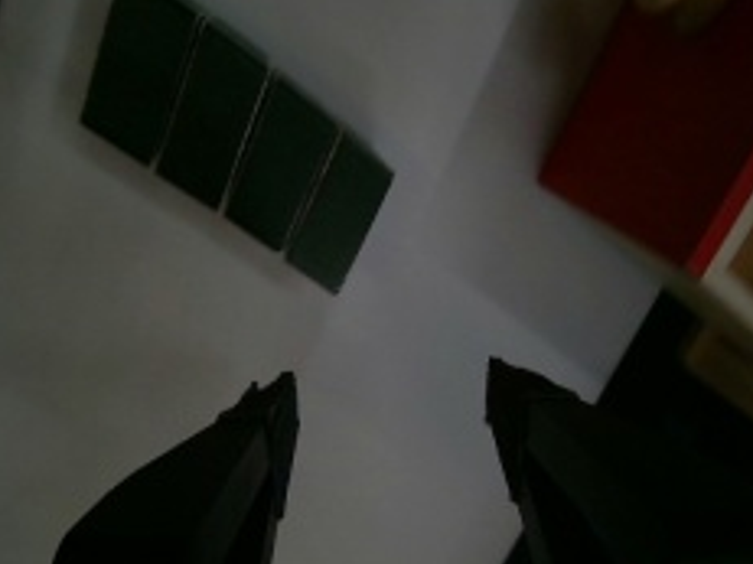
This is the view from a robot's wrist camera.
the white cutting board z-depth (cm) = 22.9
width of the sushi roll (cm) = 2.5
